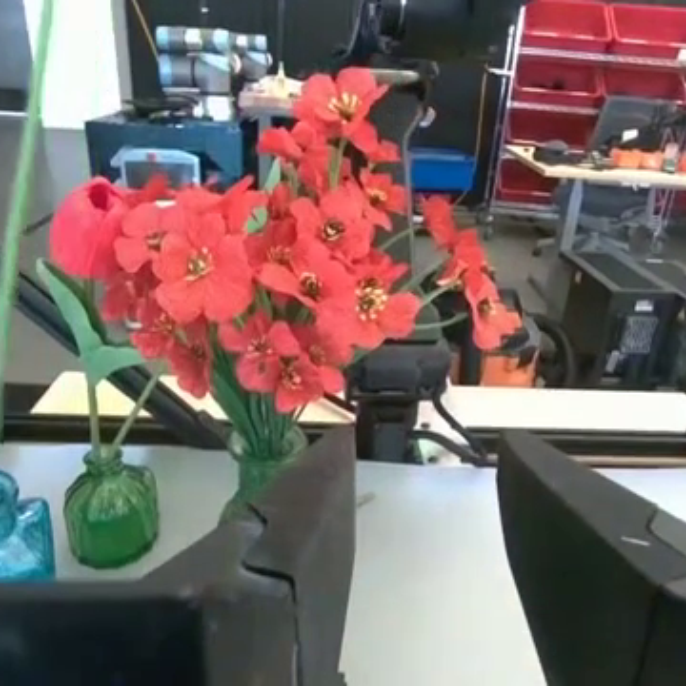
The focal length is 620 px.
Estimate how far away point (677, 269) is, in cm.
229.2
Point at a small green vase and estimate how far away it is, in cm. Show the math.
Position in the image: (113, 492)
Opposite edges: (111, 456), (111, 566)
Size in pixels = 566 - 456 = 110 px
Real size ≈ 8.2 cm
Distance = focal length · real size / size in pixels = 620 · 8.2 / 110 = 46.2 cm
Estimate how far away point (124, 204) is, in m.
0.258
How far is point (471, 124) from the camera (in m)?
4.089
